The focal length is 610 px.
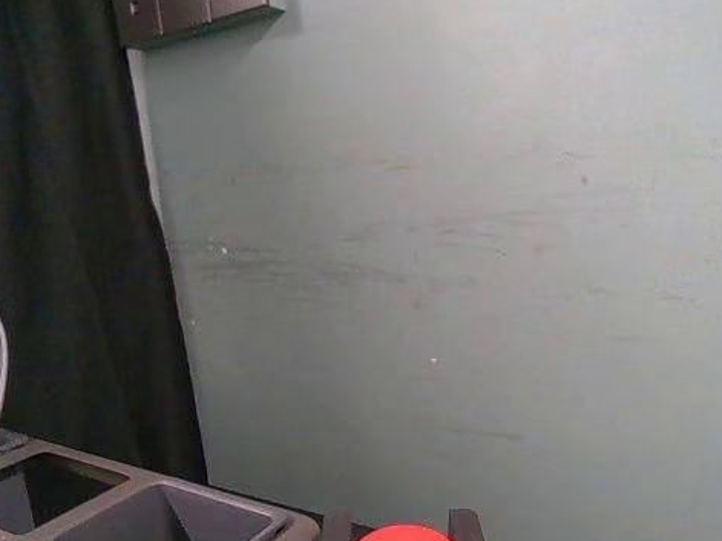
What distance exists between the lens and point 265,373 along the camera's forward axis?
867mm

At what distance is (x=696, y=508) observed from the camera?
1.994 feet

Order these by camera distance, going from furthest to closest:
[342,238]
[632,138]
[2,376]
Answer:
1. [342,238]
2. [632,138]
3. [2,376]

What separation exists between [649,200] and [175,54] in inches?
24.80

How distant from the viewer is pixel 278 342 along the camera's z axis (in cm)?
84.6

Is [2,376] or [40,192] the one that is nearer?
[2,376]

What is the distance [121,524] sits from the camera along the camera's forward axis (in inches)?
8.04

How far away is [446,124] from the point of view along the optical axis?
0.670m

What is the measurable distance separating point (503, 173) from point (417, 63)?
154 mm

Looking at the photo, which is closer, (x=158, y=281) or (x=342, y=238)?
(x=342, y=238)

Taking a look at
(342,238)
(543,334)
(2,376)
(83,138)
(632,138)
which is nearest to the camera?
(2,376)

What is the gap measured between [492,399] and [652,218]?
0.264 metres

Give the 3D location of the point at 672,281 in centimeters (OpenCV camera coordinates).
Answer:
(30.2, 1.1, 58.3)

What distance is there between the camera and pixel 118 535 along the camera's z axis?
0.202 meters

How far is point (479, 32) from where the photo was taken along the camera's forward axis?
0.636 meters

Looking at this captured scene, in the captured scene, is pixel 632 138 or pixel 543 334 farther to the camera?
pixel 543 334

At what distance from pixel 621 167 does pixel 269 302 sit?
0.478 metres

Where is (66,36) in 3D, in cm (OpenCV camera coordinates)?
(-38.9, -30.9, 81.3)

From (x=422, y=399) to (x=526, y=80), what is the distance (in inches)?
15.15

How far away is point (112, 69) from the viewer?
0.839 metres

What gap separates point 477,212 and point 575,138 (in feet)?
0.411

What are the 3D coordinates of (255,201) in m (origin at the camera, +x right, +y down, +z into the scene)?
(-0.142, -0.092, 0.821)

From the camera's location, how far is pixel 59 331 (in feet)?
2.762
